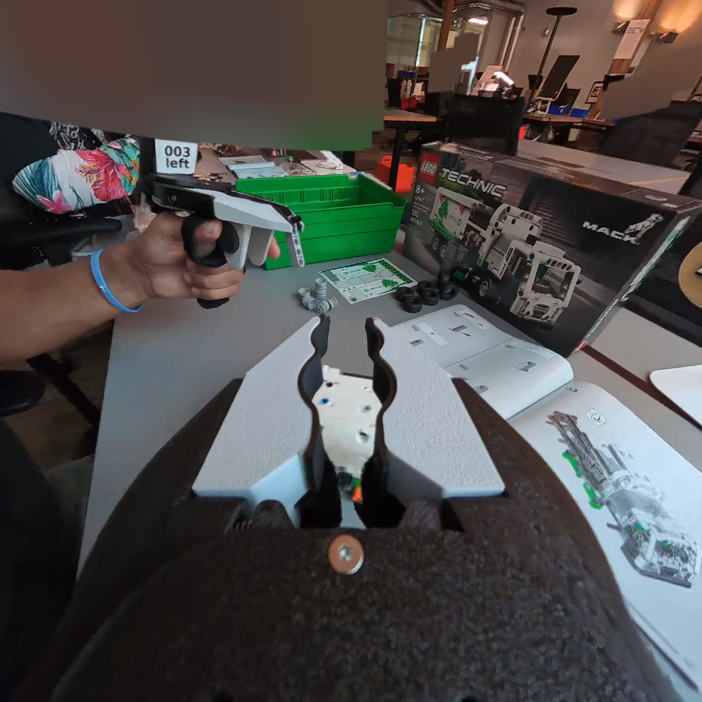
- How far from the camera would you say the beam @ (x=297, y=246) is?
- 23.9 cm from the camera.
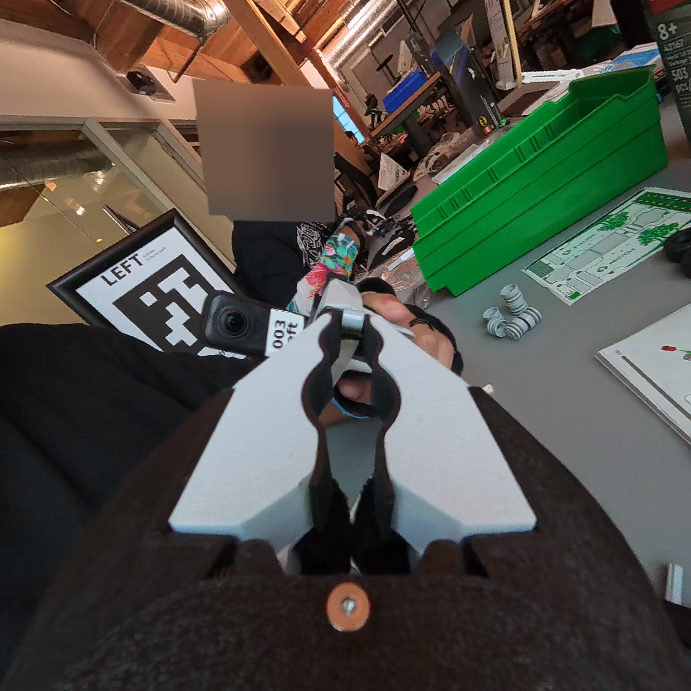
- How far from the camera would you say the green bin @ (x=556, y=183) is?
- 41.3 cm from the camera.
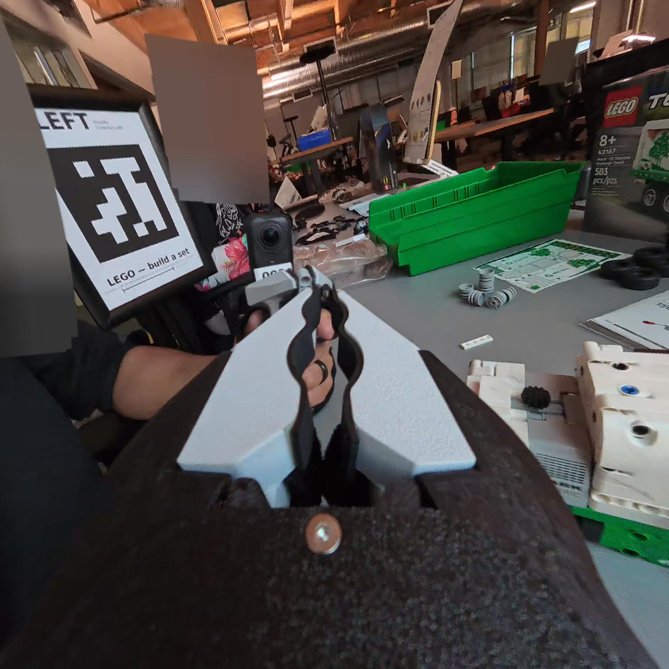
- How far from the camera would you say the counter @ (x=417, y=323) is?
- 38.9 cm from the camera.
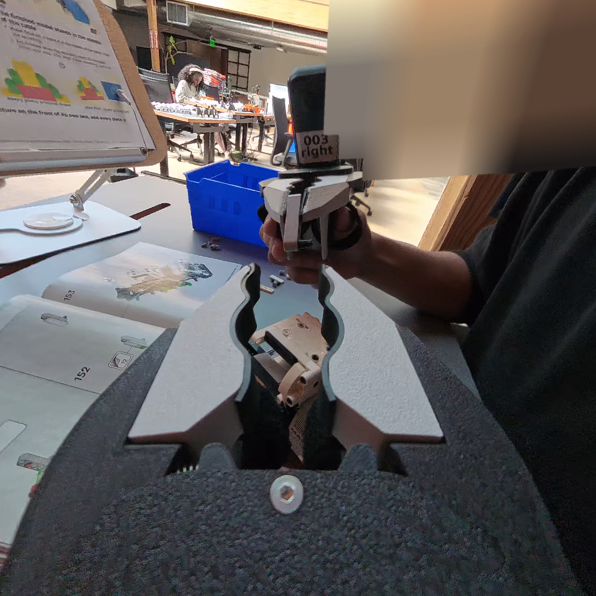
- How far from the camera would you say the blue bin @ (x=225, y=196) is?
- 48.9 cm from the camera.
